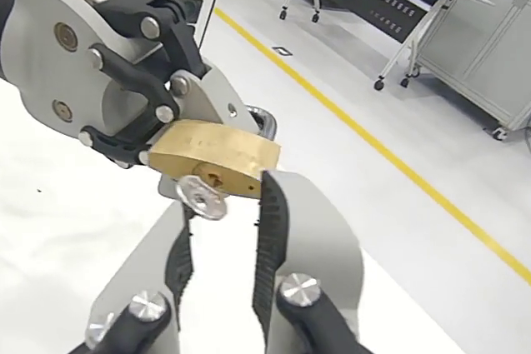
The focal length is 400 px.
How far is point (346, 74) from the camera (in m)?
2.682
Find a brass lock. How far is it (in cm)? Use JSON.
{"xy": [214, 157], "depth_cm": 14.9}
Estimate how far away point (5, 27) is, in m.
0.160
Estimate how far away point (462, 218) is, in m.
1.848
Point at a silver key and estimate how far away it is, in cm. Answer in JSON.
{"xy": [205, 196], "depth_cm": 15.3}
